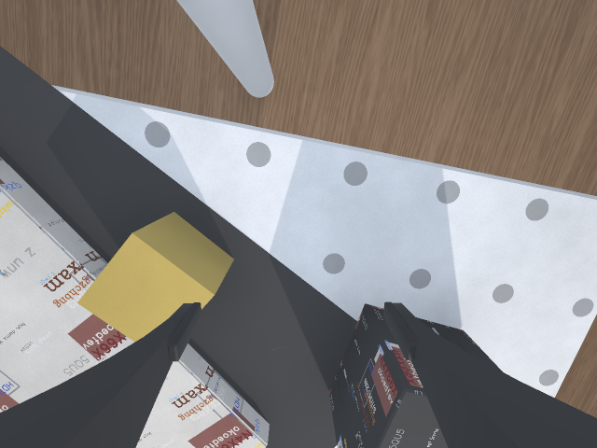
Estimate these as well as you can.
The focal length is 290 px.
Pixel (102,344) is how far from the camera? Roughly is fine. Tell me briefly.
Maybe 6 inches.
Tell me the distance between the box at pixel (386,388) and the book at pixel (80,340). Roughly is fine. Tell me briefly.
About 6 inches.
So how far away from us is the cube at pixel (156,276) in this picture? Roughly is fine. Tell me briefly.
Its depth is about 5 inches.
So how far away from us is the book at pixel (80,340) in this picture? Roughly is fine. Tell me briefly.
Its depth is about 6 inches.
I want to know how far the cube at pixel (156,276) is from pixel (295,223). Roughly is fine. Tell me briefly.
Just about 3 inches.
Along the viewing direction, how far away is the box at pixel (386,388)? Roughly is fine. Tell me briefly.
Depth: 5 inches.
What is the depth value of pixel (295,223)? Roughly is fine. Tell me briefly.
Estimated at 6 inches.
